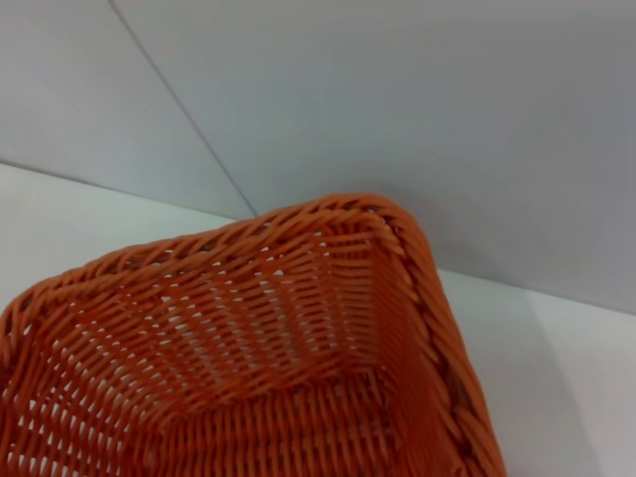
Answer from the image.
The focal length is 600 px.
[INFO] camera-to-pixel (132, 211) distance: 43.9 cm.
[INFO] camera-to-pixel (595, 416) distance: 28.7 cm.
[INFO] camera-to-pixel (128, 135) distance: 36.3 cm.
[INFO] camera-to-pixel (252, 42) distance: 23.6 cm.
